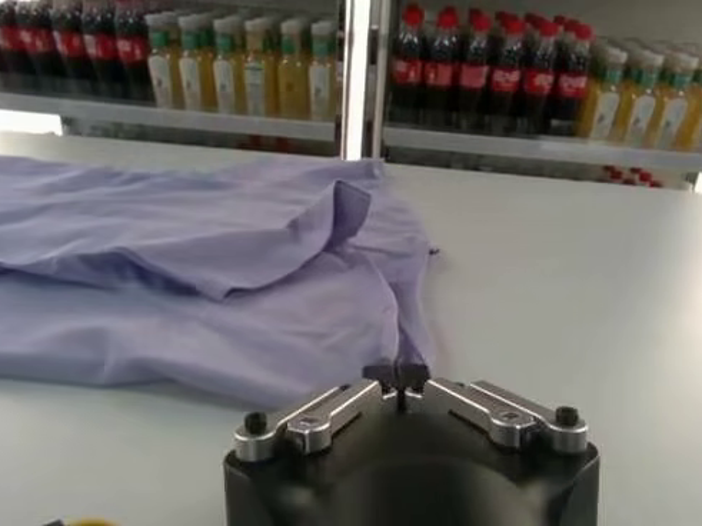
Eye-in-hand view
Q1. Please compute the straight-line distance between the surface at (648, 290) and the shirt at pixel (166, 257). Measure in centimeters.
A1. Around 35.3cm, point to point.

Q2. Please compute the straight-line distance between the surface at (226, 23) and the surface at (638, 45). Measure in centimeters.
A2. Around 94.9cm, point to point.

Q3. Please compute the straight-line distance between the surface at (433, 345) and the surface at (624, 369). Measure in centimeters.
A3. Around 11.5cm, point to point.

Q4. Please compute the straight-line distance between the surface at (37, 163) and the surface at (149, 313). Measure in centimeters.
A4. Around 32.1cm, point to point.

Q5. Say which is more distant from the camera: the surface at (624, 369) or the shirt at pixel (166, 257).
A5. The shirt at pixel (166, 257) is further.

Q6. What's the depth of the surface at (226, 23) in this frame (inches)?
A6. Close to 41.2in.

